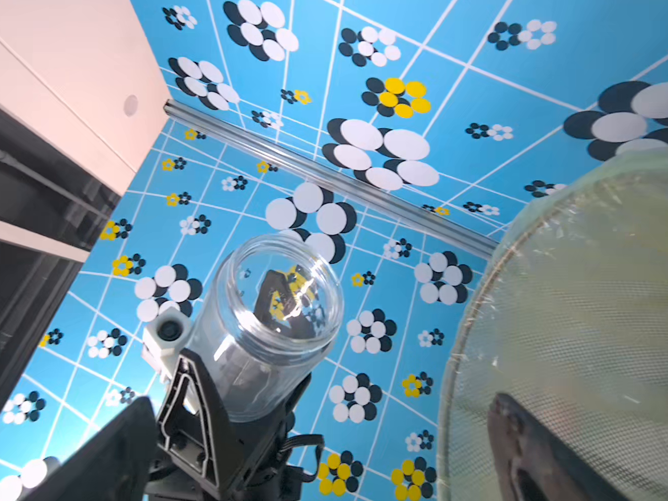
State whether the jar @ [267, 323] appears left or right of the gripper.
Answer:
Left
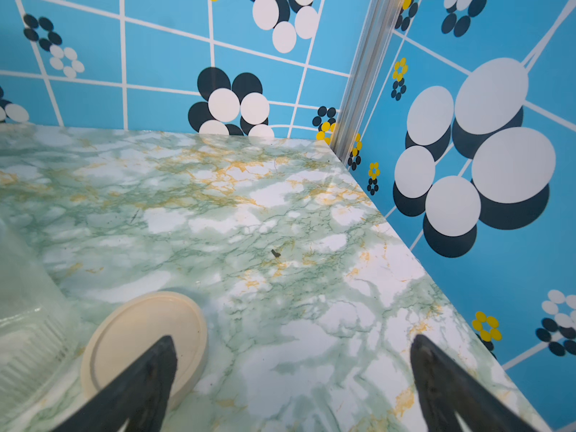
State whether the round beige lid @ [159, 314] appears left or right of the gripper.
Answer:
Left
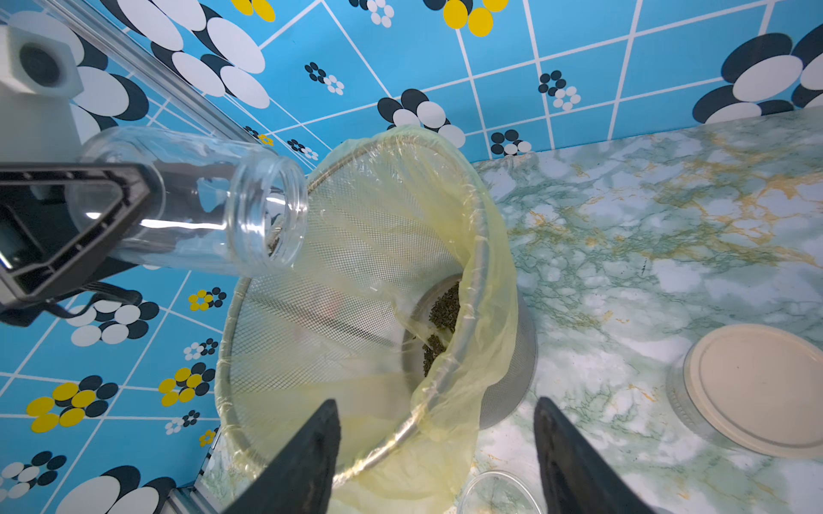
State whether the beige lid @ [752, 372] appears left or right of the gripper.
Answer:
Right
